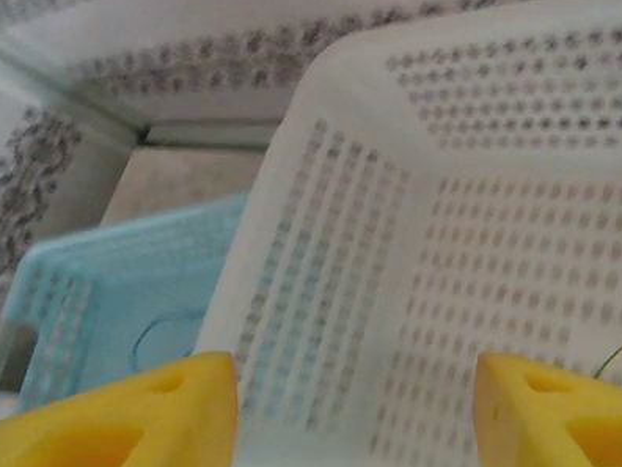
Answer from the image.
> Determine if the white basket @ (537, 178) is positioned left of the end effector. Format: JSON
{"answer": false}
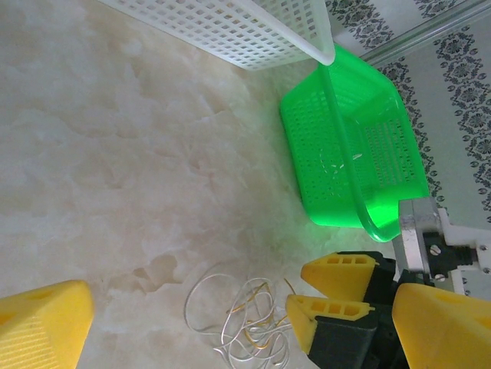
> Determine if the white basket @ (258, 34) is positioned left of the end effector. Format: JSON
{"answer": false}
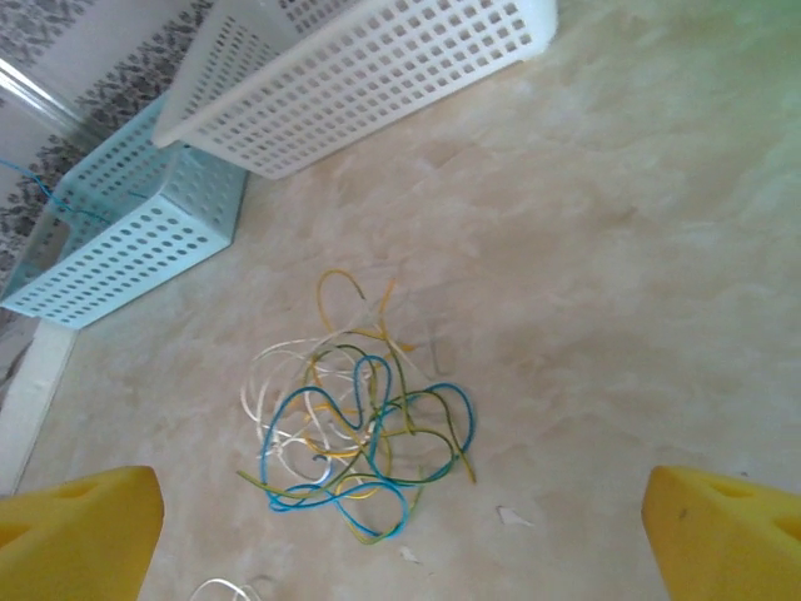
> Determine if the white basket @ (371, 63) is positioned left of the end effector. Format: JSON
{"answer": true}
